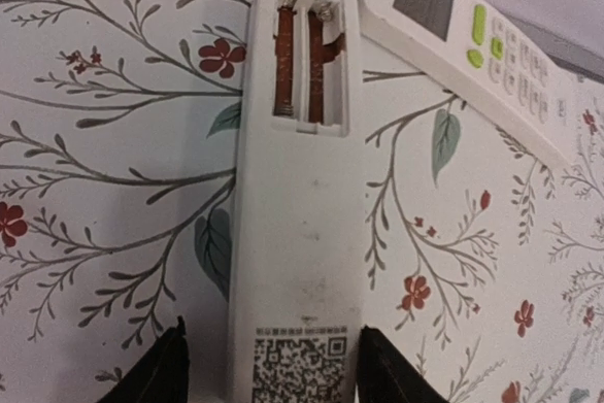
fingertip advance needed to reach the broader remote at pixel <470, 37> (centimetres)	8
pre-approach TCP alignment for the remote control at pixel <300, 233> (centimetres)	right by 1 and up by 4
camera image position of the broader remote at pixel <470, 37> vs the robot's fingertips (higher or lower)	higher
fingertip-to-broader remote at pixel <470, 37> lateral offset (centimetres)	right by 9
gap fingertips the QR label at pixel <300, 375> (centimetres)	2
